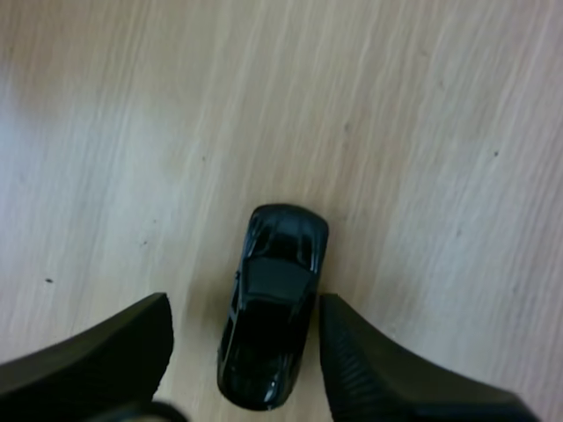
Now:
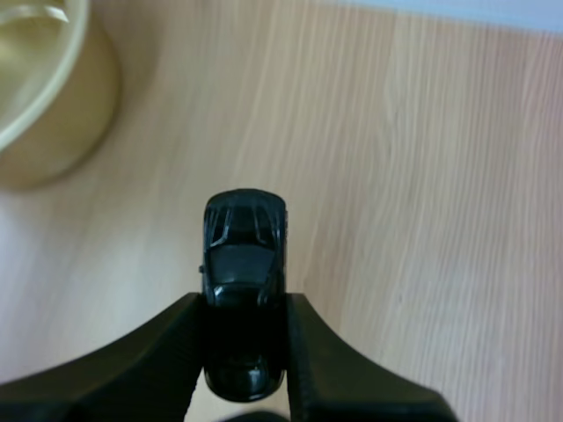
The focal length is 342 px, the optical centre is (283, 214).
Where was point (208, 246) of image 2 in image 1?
on the gripper
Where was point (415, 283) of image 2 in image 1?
[523, 130]
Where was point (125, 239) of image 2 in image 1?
[71, 63]
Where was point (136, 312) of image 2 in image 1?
[96, 171]
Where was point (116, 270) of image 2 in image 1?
[62, 110]
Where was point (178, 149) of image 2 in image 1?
out of view
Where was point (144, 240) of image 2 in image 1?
[100, 64]
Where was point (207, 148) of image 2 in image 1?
out of view
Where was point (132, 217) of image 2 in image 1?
[78, 28]
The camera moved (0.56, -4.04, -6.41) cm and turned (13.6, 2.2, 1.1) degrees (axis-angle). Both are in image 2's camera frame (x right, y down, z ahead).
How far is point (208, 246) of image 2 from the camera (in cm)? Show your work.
Match in image 1: it moves with the camera, so can't triangulate
Depth by eye: about 11.0 cm
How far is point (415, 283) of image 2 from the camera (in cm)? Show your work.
Match in image 1: (523, 130)
Lens distortion: small
Corrected for the turn = (523, 130) rotated by (-13.6, -2.2, -1.1) degrees = (496, 210)
Disparity in x = 496 - 415 = 81 px
Pixels from centre = 496 - 283 = 213 px
Depth = (focal length * move right - pixels from centre * move ahead) / disparity = (342 * 0.56 - 213 * (-6.41)) / 81 = (191.52 - (-1365.33)) / 81 = 1556.85 / 81 = 19.2 cm
